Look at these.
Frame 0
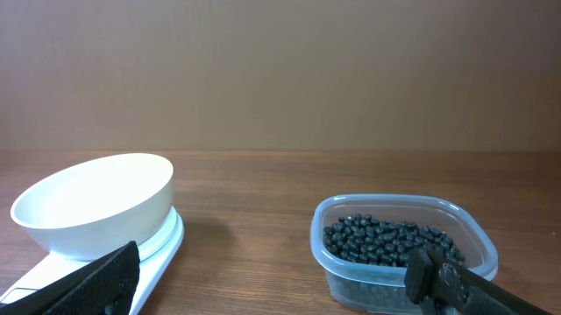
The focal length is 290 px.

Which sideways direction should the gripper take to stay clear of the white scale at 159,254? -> right
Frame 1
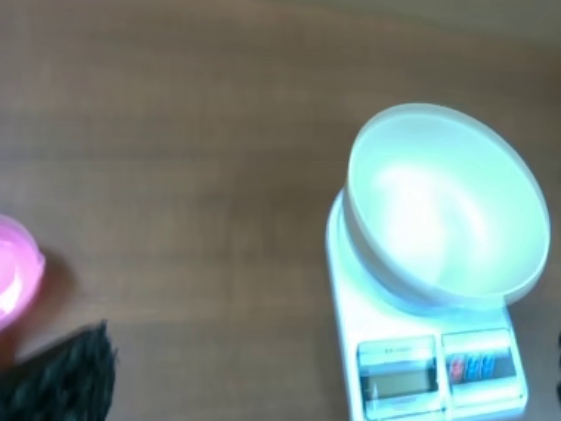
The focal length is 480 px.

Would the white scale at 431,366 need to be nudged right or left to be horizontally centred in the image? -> left
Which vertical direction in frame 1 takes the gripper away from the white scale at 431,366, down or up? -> up
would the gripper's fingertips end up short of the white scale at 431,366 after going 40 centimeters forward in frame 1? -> no
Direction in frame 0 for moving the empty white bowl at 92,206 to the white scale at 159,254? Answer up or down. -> down
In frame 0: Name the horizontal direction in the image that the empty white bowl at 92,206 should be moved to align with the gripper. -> right
